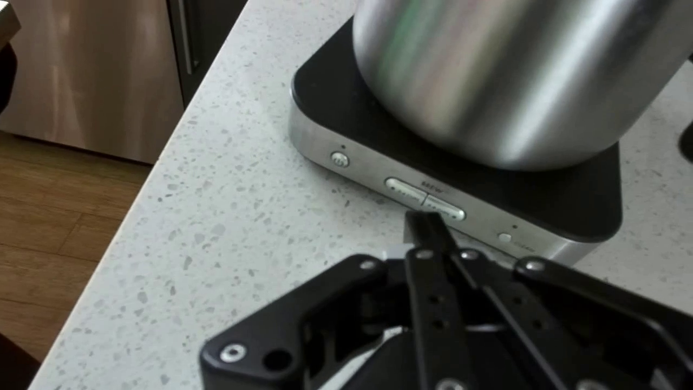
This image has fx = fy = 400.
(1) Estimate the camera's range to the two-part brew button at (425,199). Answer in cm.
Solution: approx. 19.1 cm
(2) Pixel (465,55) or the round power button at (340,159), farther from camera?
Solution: the round power button at (340,159)
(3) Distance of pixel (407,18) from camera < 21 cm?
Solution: yes
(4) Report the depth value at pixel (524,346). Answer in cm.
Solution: approx. 8.3 cm
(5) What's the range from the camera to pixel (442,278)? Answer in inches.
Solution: approx. 4.3 in
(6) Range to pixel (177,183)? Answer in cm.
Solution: approx. 19.2 cm
